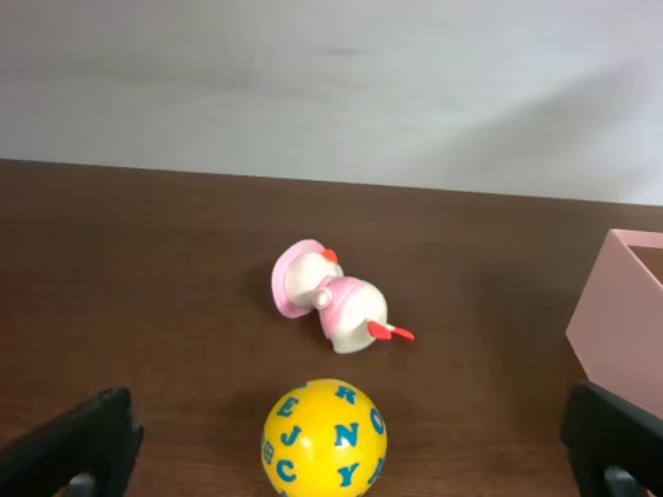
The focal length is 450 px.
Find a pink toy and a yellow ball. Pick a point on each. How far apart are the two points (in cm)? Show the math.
Pink toy: at (312, 285), depth ≈ 35.1 cm
Yellow ball: at (323, 436), depth ≈ 21.9 cm
Difference in the image plane ≈ 6.6 cm
Depth difference = 35.1 - 21.9 = 13.2 cm
Distance = √(difference in the image plane² + depth difference²) = √(6.6² + 13.2²) = 14.8 cm
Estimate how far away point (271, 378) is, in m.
0.319
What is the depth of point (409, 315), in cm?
39.1
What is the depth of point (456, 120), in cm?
58.3
